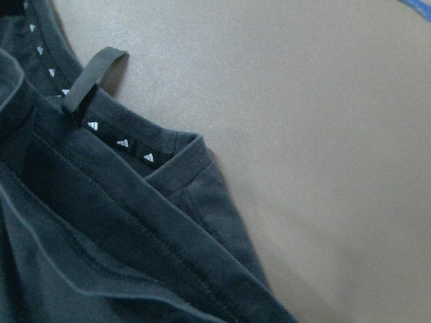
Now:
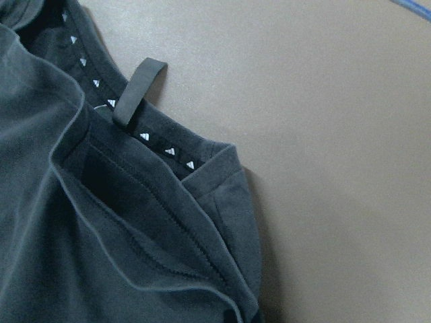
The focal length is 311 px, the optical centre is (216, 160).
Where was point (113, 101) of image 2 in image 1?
[67, 91]
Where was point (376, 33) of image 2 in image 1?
[353, 20]
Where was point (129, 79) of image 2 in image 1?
[85, 67]
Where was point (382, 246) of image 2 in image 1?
[362, 255]
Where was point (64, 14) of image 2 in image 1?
[25, 2]
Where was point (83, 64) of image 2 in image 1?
[40, 53]
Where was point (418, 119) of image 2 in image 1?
[401, 111]
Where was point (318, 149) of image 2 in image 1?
[289, 143]
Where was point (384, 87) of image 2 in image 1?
[362, 77]
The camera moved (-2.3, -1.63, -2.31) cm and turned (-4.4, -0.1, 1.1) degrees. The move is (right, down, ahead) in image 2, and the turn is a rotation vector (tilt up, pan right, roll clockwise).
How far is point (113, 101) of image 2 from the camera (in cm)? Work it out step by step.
Same point in image 1: (67, 91)
Lens distortion: small
With the camera's turn undone = (67, 91) rotated by (4.4, 0.1, -1.1) degrees = (63, 68)
Parallax in x = 63 - 113 = -50 px
Pixels from centre = 63 - 216 = -153 px
Depth = (focal length * move right - pixels from centre * move ahead) / parallax = (311 * (-2.3) - (-153) * (-2.31)) / (-50) = (-715.3 - 353.43) / (-50) = -1068.73 / (-50) = 21.4 cm
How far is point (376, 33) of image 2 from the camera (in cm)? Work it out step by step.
Same point in image 1: (353, 20)
Lens distortion: small
With the camera's turn undone = (353, 20) rotated by (4.4, 0.1, -1.1) degrees = (356, -13)
Parallax in y = -13 - 33 = -46 px
Pixels from centre = -13 - 160 = -173 px
Depth = (focal length * move down - pixels from centre * move ahead) / parallax = (311 * (-1.63) - (-173) * (-2.31)) / (-46) = (-506.93 - 399.63) / (-46) = -906.56 / (-46) = 19.7 cm
